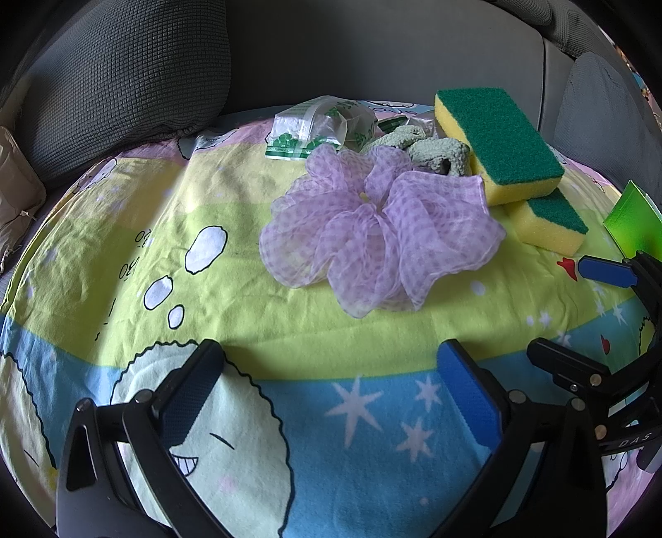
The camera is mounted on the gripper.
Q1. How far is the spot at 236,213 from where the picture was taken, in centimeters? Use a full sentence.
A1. From the lens, the spot at 236,213 is about 16.3 cm away.

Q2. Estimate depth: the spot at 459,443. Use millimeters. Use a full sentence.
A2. From where the picture was taken, the spot at 459,443 is about 81 mm away.

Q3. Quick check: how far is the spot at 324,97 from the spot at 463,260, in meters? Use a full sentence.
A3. Measured in 3D, the distance from the spot at 324,97 to the spot at 463,260 is 0.197 m.

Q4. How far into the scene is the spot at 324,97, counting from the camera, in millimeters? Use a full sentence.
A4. Along the camera's viewing axis, the spot at 324,97 is 190 mm out.

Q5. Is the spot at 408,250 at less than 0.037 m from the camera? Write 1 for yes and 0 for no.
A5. 0

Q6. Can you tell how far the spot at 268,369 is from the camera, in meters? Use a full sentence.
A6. From the lens, the spot at 268,369 is about 0.103 m away.

